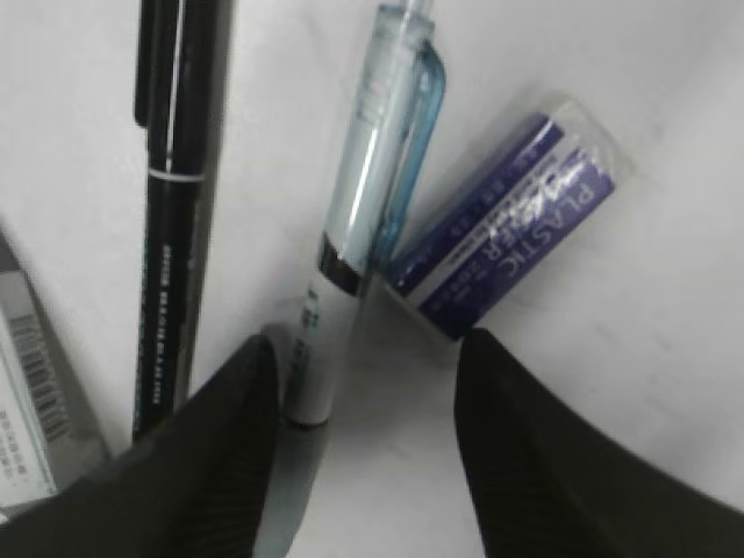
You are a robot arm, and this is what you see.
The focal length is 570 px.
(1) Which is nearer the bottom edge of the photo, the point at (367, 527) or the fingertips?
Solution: the point at (367, 527)
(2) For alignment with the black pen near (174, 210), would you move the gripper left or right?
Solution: left
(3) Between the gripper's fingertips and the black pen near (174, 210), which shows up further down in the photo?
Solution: the gripper's fingertips
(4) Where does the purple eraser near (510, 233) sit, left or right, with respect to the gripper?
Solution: right
